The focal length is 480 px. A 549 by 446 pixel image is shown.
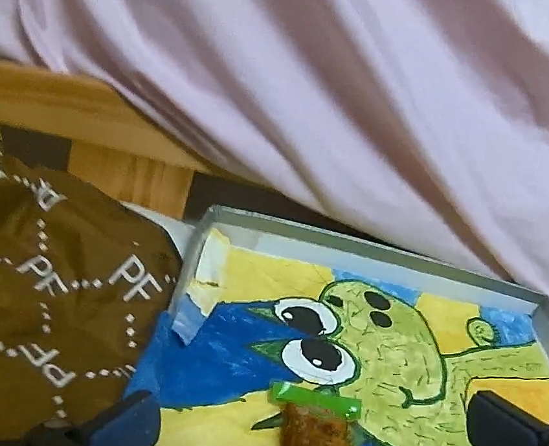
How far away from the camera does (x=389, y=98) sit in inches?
14.46

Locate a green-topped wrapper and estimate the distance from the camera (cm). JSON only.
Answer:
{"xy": [313, 438], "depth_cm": 26.7}

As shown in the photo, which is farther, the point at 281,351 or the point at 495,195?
the point at 495,195

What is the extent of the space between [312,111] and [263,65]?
0.181ft

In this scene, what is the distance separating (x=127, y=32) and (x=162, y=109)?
7.9 centimetres

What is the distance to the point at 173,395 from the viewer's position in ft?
0.89

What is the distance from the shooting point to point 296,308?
379 millimetres

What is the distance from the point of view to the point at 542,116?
0.43m

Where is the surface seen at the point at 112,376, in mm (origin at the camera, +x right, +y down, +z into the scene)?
(-100, 91, 270)

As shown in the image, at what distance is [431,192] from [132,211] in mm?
251

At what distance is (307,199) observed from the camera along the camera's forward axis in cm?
40.6

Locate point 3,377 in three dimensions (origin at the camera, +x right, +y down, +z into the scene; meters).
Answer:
(-0.139, 0.073, 0.206)

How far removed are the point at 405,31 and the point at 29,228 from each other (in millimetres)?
343

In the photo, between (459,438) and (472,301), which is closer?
(459,438)

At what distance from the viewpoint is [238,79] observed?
0.38 m

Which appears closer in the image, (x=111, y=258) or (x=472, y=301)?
(x=111, y=258)

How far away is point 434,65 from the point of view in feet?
1.32

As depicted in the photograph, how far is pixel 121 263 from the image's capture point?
1.039ft
